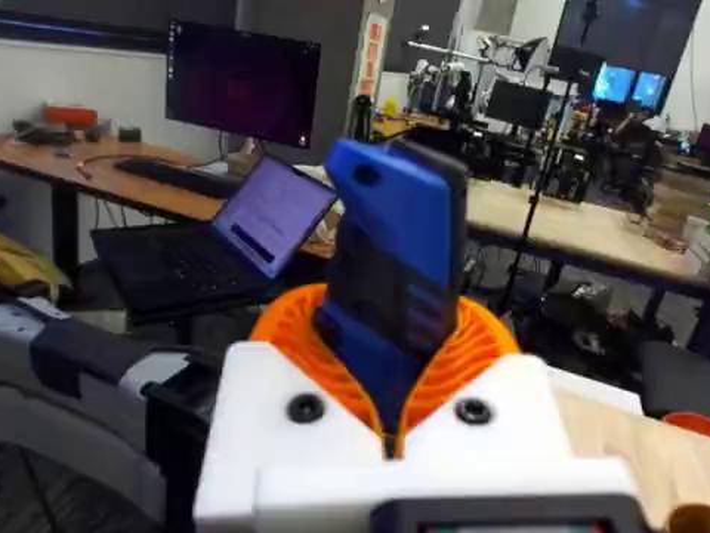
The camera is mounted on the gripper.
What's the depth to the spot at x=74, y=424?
0.43 m
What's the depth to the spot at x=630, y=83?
5.62 m
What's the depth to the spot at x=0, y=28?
1.74 m
